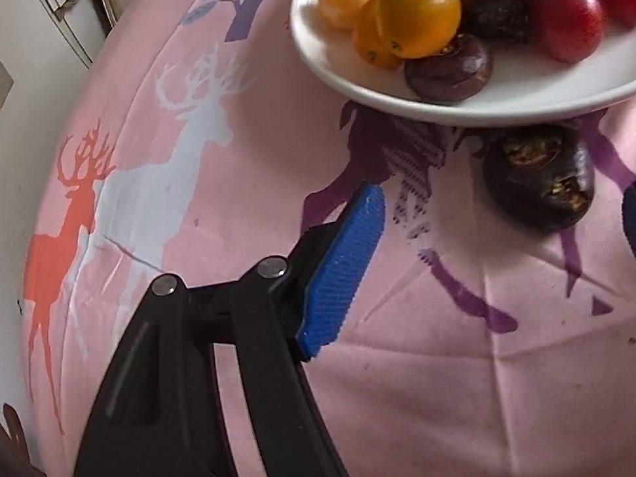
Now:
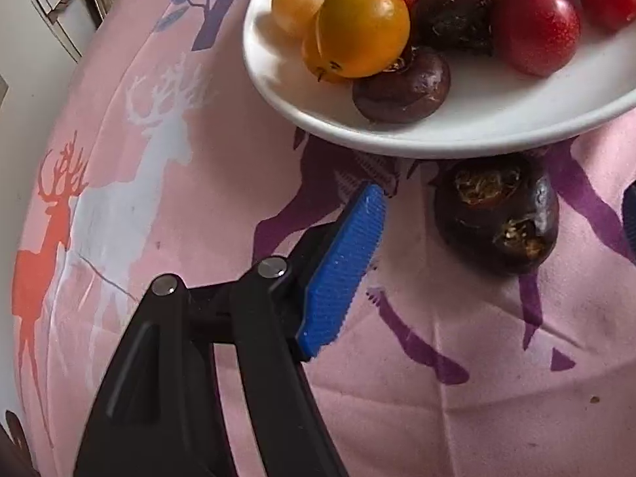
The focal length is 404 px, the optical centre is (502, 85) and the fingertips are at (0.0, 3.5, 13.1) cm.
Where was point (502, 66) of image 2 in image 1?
[536, 53]
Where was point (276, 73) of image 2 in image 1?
[326, 57]
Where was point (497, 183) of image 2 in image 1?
[542, 148]
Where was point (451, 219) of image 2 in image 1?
[503, 179]
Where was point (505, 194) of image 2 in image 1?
[550, 157]
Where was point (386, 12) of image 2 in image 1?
[442, 0]
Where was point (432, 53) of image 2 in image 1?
[476, 40]
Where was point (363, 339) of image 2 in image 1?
[416, 297]
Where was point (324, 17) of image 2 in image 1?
[386, 3]
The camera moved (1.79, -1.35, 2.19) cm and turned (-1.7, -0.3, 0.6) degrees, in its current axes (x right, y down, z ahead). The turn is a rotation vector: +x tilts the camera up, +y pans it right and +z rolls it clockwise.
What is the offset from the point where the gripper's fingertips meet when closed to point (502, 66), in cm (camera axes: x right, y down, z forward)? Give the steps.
Match in image 1: (536, 53)
Lens distortion: small
Without the rotation = (536, 53) rotated by (1.7, 0.3, -0.6) degrees = (538, 41)
Disparity in x = 538 - 502 = 36 px
Pixels from centre = 538 - 502 = 36 px
Depth = (focal length · move right - pixels from centre · move ahead) / disparity = (404 · 1.79 - 36 · 2.19) / 36 = (723.16 - 78.84) / 36 = 644.32 / 36 = 17.9 cm
Right of the camera = (x - centre x) · depth / focal length = (502 - 502) · 17.9 / 404 = 0.0 cm
Down from the camera = (y - centre y) · depth / focal length = (66 - 85) · 17.9 / 404 = -0.8 cm
Offset = (right, down, depth) - fingertips = (0.0, -0.8, 17.9) - (0.0, 3.5, 13.1) = (0.0, -4.3, 4.8) cm
Between the fingers? no
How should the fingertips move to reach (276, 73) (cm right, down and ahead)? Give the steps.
Match in image 1: (326, 57)
Lens distortion: too large to triangulate
Depth by eye ≈ 16.5 cm
Right of the camera ≈ -10.4 cm
Down from the camera ≈ -0.6 cm
Offset = (right, down, depth) - fingertips = (-10.4, -0.6, 16.5) - (0.0, 3.5, 13.1) = (-10.4, -4.1, 3.4) cm
Between the fingers? no
